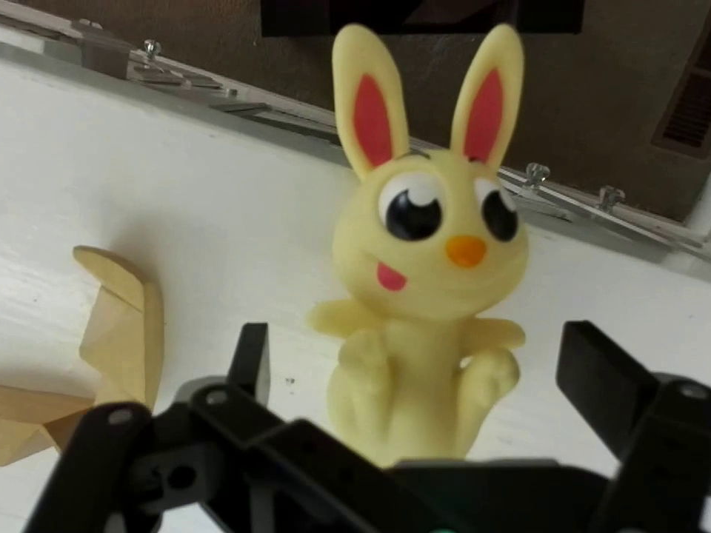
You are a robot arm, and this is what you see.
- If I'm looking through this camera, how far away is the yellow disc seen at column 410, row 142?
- This photo doesn't show any yellow disc.
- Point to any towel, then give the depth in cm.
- I don't see the towel anywhere in the frame.
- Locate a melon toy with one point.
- No melon toy in view, so I can't say.
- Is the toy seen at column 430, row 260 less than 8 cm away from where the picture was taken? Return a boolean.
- false
